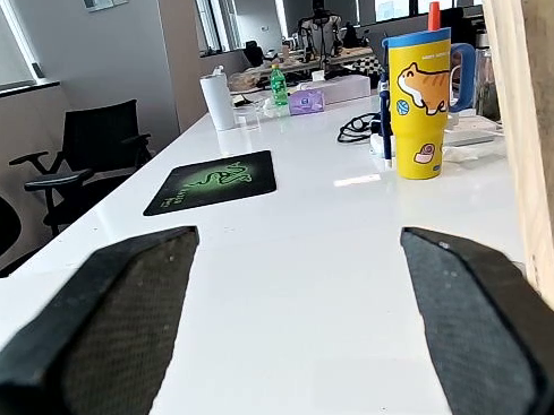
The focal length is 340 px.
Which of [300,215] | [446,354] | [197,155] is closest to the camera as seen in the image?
[446,354]

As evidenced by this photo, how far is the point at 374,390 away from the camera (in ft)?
0.756

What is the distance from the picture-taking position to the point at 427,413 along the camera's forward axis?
0.210m

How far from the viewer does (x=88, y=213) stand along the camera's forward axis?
0.653 m

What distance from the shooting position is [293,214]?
496mm

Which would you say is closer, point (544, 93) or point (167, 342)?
point (167, 342)

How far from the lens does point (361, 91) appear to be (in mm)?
1205

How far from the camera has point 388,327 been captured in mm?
276

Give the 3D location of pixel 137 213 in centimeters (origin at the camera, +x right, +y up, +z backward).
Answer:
(-24.3, -1.0, -61.3)

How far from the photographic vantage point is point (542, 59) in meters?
0.136

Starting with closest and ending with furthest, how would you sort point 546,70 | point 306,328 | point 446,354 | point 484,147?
point 446,354 < point 546,70 < point 306,328 < point 484,147

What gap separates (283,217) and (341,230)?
9.9 cm

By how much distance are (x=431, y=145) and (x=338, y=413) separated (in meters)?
0.403

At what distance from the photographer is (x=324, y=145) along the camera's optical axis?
0.783m

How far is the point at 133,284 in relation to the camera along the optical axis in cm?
6.9

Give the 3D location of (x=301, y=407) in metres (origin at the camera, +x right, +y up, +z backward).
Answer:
(0.017, -0.136, -0.231)

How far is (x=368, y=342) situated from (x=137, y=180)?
674mm

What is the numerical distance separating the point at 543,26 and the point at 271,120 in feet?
3.357

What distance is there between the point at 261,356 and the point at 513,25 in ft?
0.868

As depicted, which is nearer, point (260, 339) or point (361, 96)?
point (260, 339)

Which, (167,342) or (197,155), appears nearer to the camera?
(167,342)

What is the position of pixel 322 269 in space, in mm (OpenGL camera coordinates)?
(49, -67, -363)

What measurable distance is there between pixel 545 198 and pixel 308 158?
0.567m
